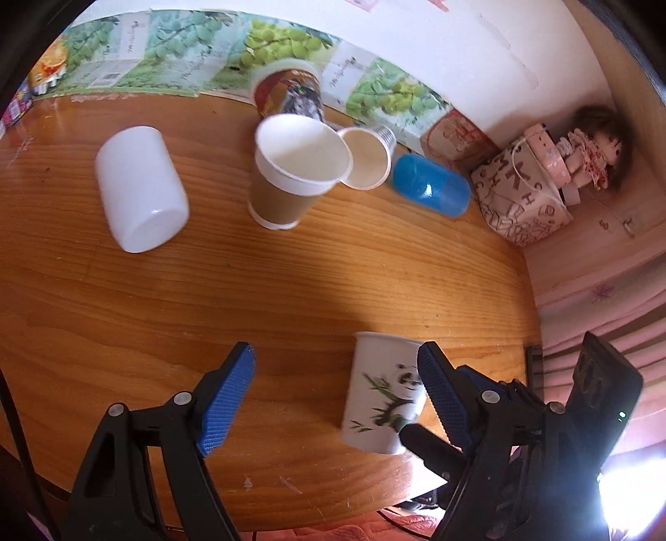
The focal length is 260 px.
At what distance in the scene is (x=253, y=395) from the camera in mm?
168

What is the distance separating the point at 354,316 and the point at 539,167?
0.42 m

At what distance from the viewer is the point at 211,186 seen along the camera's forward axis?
20.6 cm

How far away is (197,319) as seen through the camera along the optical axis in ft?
0.55

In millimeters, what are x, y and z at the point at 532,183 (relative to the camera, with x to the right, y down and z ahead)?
(352, -168, 330)

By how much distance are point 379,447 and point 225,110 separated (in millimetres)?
373

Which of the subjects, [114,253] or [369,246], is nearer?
[114,253]

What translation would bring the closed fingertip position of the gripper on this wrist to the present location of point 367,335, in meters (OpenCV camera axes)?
(0.025, 0.006, 0.049)

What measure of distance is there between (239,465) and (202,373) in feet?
0.25

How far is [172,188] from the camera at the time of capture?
142 millimetres

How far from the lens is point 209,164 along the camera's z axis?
211mm

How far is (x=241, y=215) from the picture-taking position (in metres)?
0.21

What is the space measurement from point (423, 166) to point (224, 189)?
0.763ft

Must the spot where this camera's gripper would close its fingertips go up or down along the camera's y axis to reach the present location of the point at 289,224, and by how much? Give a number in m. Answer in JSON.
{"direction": "up", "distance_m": 0.081}

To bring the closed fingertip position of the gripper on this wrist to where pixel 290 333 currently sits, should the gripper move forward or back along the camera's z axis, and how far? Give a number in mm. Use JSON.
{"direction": "forward", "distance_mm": 67}

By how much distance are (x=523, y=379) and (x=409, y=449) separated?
0.39 metres

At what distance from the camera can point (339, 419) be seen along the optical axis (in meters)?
0.19

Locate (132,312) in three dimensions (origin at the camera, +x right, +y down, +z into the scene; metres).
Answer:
(-0.148, 0.026, 0.144)

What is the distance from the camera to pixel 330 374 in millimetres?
201

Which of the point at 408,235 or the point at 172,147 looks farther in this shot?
the point at 408,235

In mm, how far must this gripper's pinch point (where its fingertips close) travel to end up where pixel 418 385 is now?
75

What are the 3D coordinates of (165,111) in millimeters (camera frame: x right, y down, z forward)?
(-197, -195, 204)

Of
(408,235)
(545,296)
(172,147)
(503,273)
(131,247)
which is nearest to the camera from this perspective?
(131,247)

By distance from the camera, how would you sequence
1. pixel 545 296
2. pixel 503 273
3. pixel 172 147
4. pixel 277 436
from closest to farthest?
pixel 277 436 < pixel 172 147 < pixel 503 273 < pixel 545 296

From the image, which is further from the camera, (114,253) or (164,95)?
(164,95)

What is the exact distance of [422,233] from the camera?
0.32 meters

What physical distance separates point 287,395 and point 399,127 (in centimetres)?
44.5
